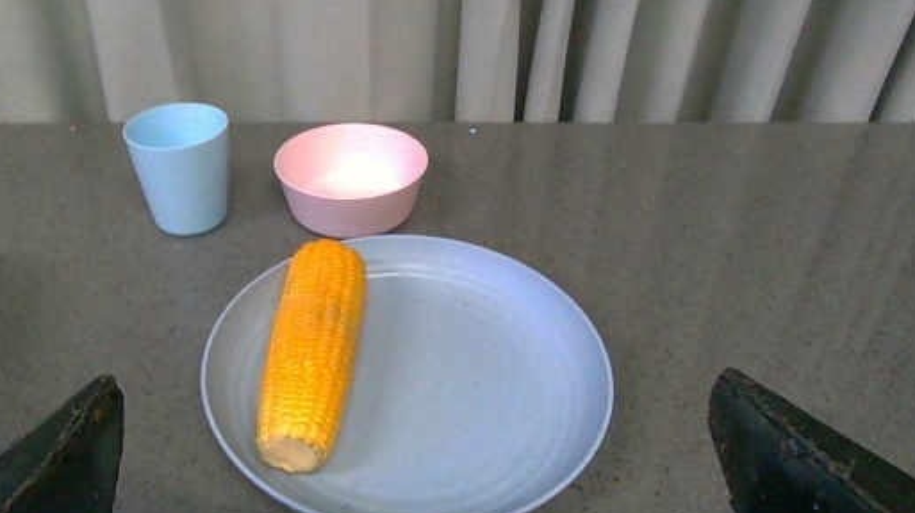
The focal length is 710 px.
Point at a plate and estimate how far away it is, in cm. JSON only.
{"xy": [480, 403], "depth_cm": 39.7}
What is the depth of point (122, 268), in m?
0.518
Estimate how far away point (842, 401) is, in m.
0.402
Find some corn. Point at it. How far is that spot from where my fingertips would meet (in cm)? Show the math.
Where the fingertips would meet: at (411, 392), depth: about 10.0 cm
Corn: at (313, 344), depth: about 37.9 cm
Forward = object depth - fingertip depth = 37.9 - 10.0 = 27.9 cm
Right of the fingertips: about -3.0 cm
Down from the fingertips: about 3.7 cm
Total distance = sqrt(forward^2 + right^2 + down^2) = sqrt(27.9^2 + (-3.0)^2 + 3.7^2) = 28.3 cm
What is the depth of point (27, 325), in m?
0.466
